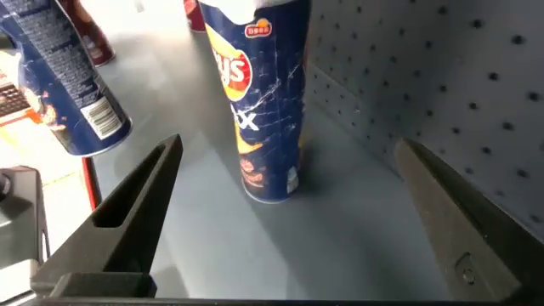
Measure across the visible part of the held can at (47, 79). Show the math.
Physical size ≈ 6.2 cm
Endpoints: (22, 94), (89, 54)
Size in the image = √((89 − 22)² + (94 − 54)²) = 78 px
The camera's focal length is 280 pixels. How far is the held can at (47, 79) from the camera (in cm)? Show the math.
Distance from the camera = focal length × physical size / size in the image = 280 × 6.2 / 78 = 22.3 cm
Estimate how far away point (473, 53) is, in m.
0.190
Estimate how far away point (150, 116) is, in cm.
39.3
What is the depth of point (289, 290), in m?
0.247
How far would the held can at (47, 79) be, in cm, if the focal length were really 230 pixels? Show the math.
Distance from the camera = focal length × physical size / size in the image = 230 × 6.2 / 78 = 18.3 cm
